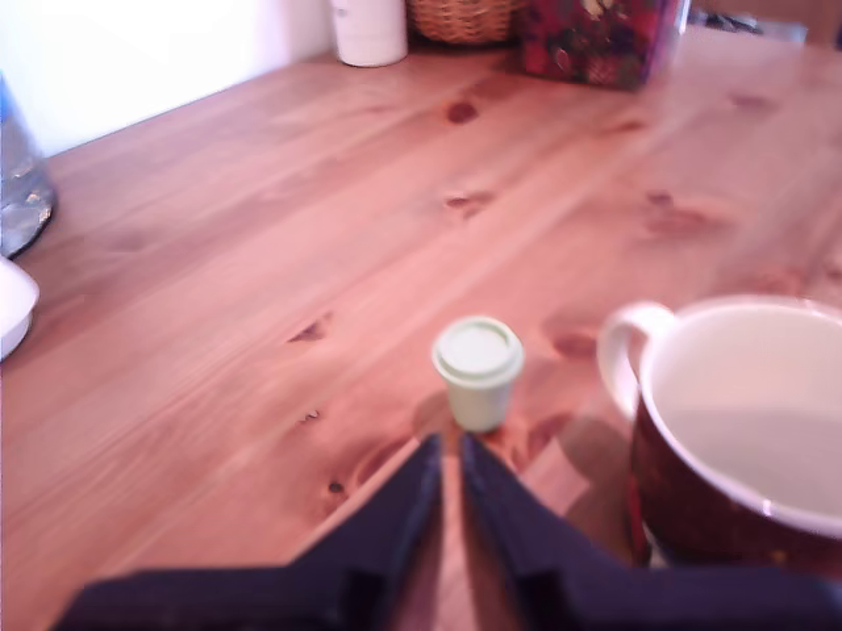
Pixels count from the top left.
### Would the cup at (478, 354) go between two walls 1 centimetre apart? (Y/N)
N.

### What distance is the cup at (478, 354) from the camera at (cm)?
23.5 centimetres.

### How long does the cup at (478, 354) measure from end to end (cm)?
4.8 centimetres.

